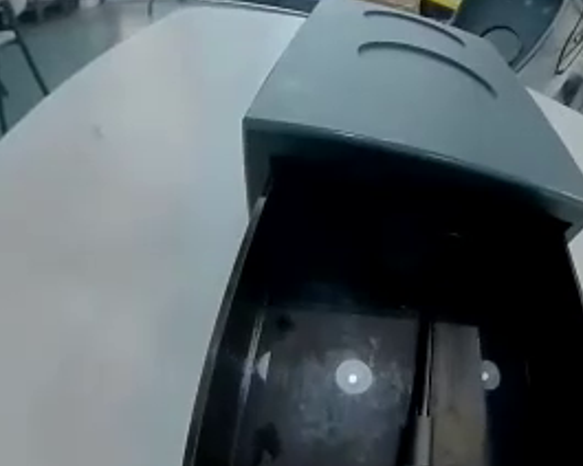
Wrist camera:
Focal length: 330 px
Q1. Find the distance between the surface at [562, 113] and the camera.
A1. Around 42.4 centimeters.

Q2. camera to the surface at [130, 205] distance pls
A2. Approximately 22.4 centimeters.

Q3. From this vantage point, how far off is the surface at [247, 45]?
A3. Close to 38.5 centimeters.

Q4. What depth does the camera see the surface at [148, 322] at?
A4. Roughly 17.3 centimeters from the viewpoint.

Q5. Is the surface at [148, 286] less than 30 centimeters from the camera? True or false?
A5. true

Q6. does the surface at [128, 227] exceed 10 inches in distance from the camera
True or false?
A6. false

